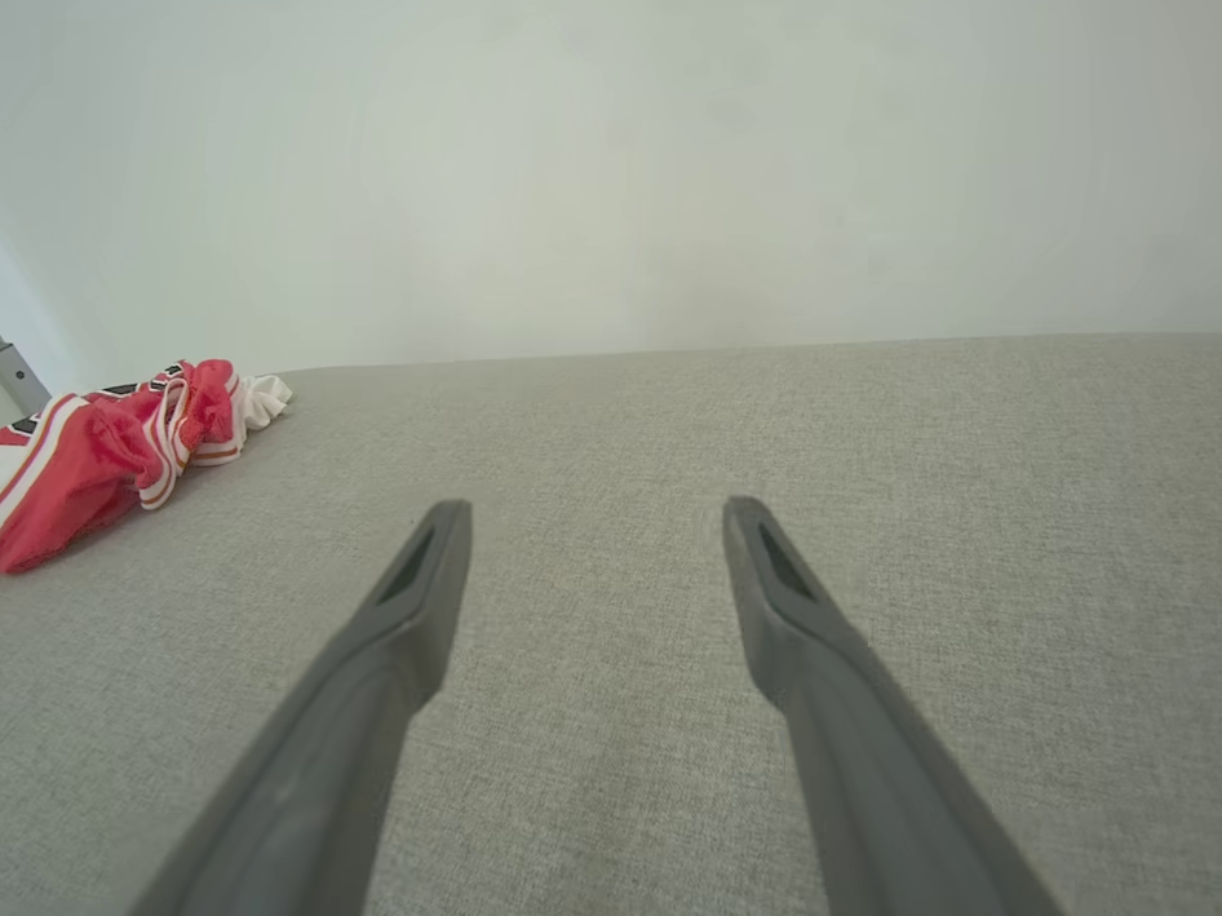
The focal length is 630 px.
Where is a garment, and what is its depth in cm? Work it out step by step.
Position in the image: (83, 461)
Opposite edges: (36, 415), (91, 530)
Apparent size = √((91 − 36)² + (530 − 415)²) = 127 px
Physical size ≈ 6.6 cm
Distance = focal length × physical size / apparent size = 630 × 6.6 / 127 = 32.7 cm
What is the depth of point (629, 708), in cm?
18.0
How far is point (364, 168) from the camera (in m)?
0.579
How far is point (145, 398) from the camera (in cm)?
41.7
